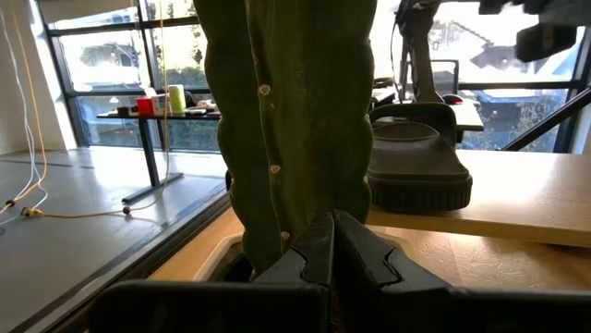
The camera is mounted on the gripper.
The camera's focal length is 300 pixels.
Forward distance along the approach axis, fingertips to the cactus @ [294, 137]? Roughly is fine. Reply in plain English. Along the tool axis, the cactus @ [294, 137] sits beyond the tool tip by 8 mm.
To have my jaws aim straight at the cactus @ [294, 137], which way in my camera view: up or down? Reply in plain English. Seen from the hand camera, aiming at the cactus @ [294, 137] calls for a shift up.
Is the matte black slide @ [419, 178] still farther away than 55 mm along the line the tool tip is pointing? (Y/N) Y.
How much left-right adjustment before the fingers are lined up with the cactus @ [294, 137]? Roughly is fine. Reply in plain English. For the fingers to line up with the cactus @ [294, 137], the hand should shift 12 mm left.
Does the matte black slide @ [419, 178] lie on the left-hand or right-hand side of the gripper? Reply in plain English. To bring the tool in line with the matte black slide @ [419, 178], nudge it right.
